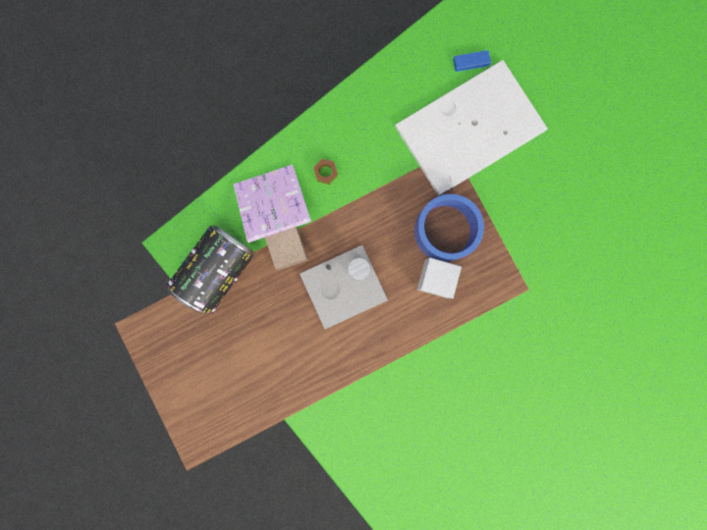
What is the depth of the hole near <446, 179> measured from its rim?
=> 0.3 centimetres
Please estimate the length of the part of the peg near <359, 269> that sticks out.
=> 4.3 centimetres
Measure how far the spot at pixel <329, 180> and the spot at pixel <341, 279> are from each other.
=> 14.7 centimetres
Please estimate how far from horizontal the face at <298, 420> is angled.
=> 0 deg
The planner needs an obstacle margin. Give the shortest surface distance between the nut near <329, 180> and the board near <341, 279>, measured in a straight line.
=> 10.4 centimetres
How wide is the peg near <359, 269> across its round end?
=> 3.0 centimetres
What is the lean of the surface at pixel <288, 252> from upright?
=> 90 deg
